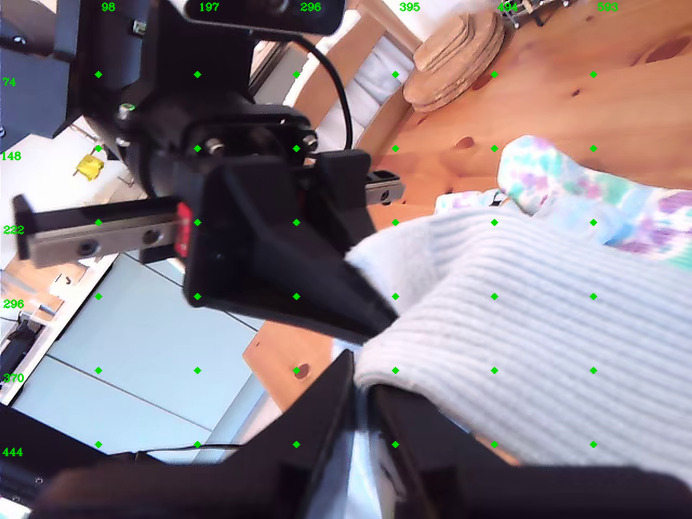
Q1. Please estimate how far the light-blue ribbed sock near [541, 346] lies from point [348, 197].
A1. Best guess: 3.8 inches.

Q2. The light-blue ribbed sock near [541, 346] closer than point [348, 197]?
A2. Yep.

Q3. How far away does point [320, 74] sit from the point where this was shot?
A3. 33.9 inches from the camera.

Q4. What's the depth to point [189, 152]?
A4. Looks like 7.1 inches.

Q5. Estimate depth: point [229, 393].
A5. Around 80.2 inches.

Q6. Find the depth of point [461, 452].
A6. Close to 3.2 inches.

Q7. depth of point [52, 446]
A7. Its depth is about 15.1 inches.

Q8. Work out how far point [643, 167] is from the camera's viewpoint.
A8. Looks like 15.9 inches.

